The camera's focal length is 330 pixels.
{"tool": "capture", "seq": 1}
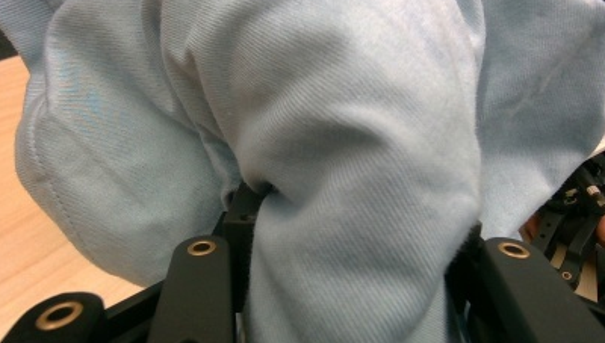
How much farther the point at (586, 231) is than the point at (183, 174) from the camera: 13 centimetres.
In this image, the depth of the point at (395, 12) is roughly 6 centimetres.
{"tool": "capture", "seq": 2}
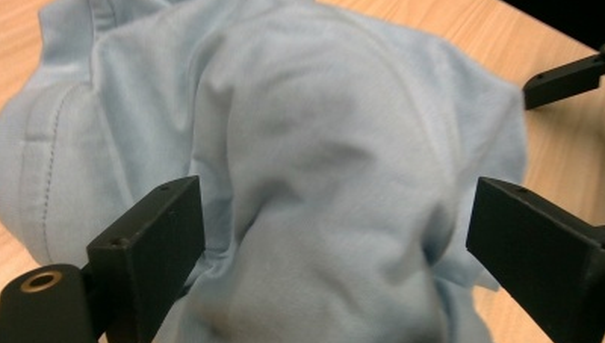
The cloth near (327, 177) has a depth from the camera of 8 centimetres.
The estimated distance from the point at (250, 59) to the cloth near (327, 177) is 5 centimetres.
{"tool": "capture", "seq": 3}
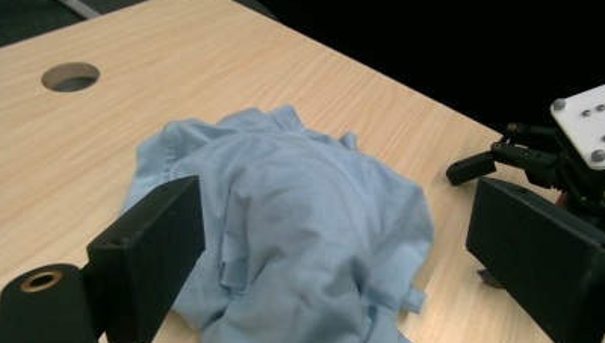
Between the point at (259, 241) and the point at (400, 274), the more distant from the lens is the point at (400, 274).
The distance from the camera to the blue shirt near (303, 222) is 17 centimetres.
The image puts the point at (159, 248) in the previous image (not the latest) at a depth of 7 centimetres.
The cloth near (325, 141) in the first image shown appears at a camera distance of 6 centimetres.
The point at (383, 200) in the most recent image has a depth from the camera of 21 centimetres.
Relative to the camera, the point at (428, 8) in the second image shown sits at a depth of 26 centimetres.
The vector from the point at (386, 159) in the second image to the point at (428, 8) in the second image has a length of 24 centimetres.
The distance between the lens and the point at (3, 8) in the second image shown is 19 centimetres.
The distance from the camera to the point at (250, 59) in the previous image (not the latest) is 10 centimetres.
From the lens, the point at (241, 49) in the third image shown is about 40 centimetres away.
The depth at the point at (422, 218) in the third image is 22 centimetres.
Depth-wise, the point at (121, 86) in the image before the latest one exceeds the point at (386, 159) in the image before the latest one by 4 centimetres.
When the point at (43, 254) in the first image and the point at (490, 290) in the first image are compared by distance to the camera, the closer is the point at (490, 290) in the first image.
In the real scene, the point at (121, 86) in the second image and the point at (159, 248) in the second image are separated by 7 centimetres, point to point.
